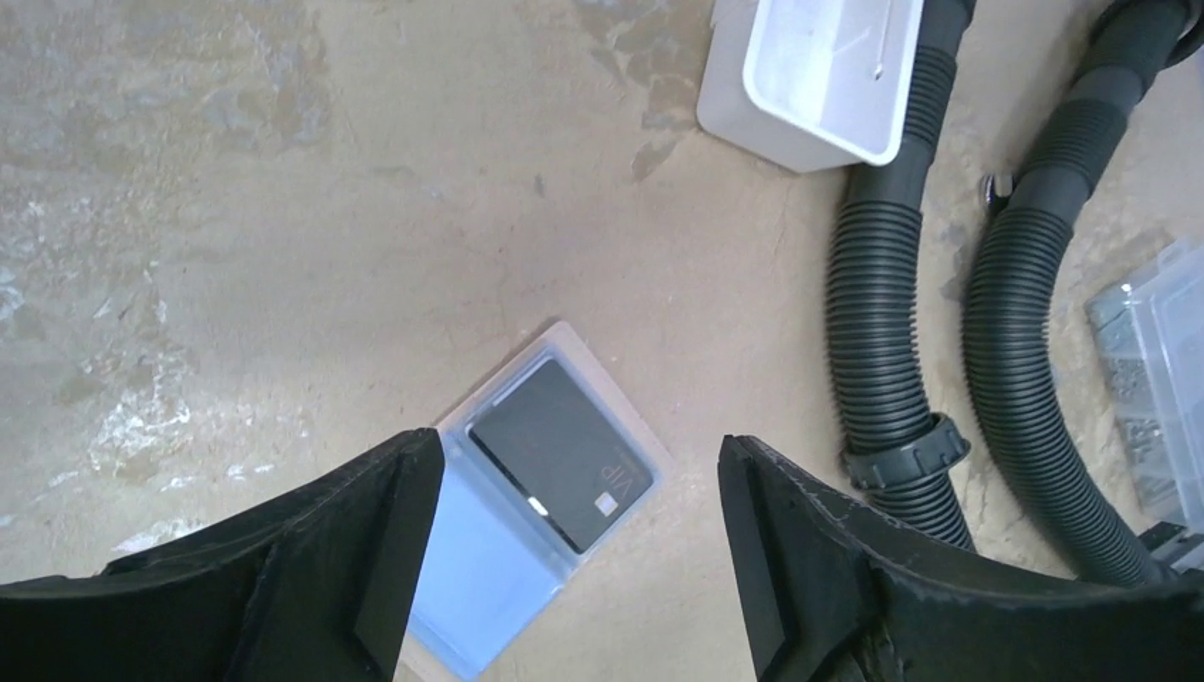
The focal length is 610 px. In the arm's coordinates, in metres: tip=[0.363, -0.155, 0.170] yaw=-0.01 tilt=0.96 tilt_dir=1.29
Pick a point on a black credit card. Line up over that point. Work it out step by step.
Black credit card: pixel (545, 436)
Spot straight below the gripper: (474, 416)
Error right in the picture ≈ 0.036 m
Error up in the picture ≈ -0.011 m
Picture right, in the arm's axes = (cos(yaw), sin(yaw)) = (cos(-0.01), sin(-0.01)) = (1.000, -0.010)
Picture up, in the arm's axes = (-sin(yaw), cos(yaw)) = (0.010, 1.000)
Move = error right · picture right + error up · picture up = 0.036 · (1.000, -0.010) + (-0.011) · (0.010, 1.000) = (0.036, -0.011) m
Goal = tip + move = (0.363, -0.155) + (0.036, -0.011) = (0.399, -0.166) m
Distance to move = √(0.036² + (-0.011)²) = 0.038 m
Lined up already (within 0.02 m)? 0.038 ≥ 0.02, so no
